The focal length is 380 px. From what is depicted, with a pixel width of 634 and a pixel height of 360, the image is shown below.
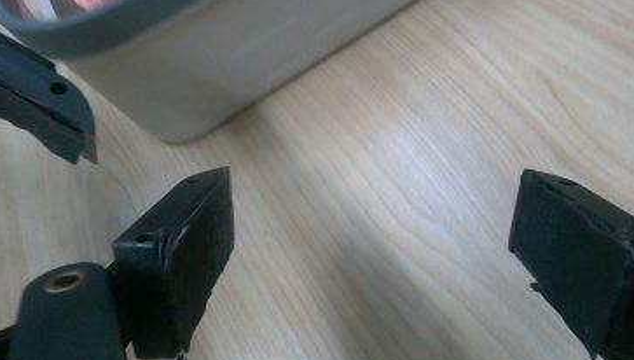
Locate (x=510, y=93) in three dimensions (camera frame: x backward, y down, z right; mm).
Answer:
(-187, -44, 99)

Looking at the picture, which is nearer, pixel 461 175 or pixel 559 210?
pixel 559 210

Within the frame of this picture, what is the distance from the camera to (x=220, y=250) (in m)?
0.085

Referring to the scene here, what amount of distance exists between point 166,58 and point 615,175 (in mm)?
199

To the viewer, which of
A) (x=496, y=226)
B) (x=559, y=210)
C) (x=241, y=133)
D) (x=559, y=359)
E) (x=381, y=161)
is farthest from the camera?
(x=241, y=133)

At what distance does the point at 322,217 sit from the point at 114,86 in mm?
107

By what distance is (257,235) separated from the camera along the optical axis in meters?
0.180

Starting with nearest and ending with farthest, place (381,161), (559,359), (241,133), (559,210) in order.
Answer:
1. (559,210)
2. (559,359)
3. (381,161)
4. (241,133)

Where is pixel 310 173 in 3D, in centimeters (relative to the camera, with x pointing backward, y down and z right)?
(-18.9, -0.3, -0.3)

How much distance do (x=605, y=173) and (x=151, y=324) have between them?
18.2 cm

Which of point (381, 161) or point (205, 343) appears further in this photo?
point (381, 161)

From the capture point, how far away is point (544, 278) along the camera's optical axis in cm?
8.4

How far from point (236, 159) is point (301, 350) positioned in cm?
10.0

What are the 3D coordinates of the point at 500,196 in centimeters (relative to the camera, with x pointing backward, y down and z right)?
(-16.4, 0.7, 8.1)

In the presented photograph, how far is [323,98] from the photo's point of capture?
0.687 feet

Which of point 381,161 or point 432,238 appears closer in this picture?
point 432,238

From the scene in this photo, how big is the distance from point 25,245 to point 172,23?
14.6 cm

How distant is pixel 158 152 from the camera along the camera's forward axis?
0.709 ft

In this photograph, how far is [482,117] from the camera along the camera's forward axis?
18.4 centimetres

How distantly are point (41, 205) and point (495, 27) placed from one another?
10.74 inches

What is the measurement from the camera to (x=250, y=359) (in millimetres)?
155

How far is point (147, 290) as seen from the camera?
0.203 feet

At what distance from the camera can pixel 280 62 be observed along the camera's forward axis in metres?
0.201
